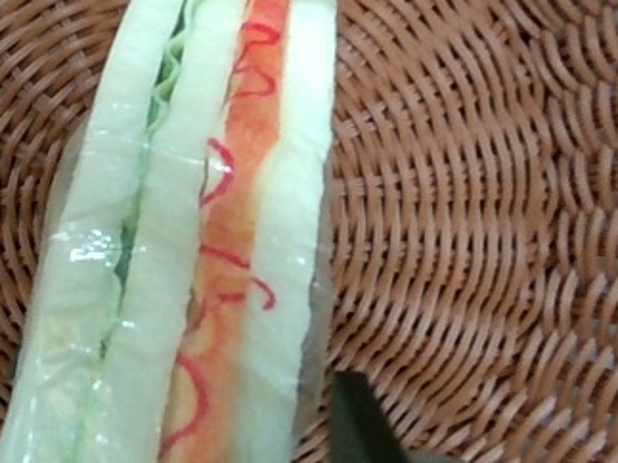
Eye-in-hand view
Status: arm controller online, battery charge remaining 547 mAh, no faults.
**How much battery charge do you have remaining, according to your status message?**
547 mAh

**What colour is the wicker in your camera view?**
Reddish-brown

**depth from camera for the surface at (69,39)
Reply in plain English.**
It's roughly 19.4 centimeters from the lens.

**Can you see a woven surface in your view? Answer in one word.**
Yes

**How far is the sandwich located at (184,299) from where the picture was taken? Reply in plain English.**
Around 13.3 centimeters.

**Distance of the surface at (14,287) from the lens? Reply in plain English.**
21.3 centimeters from the camera.

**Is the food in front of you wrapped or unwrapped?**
It is wrapped in clear plastic.

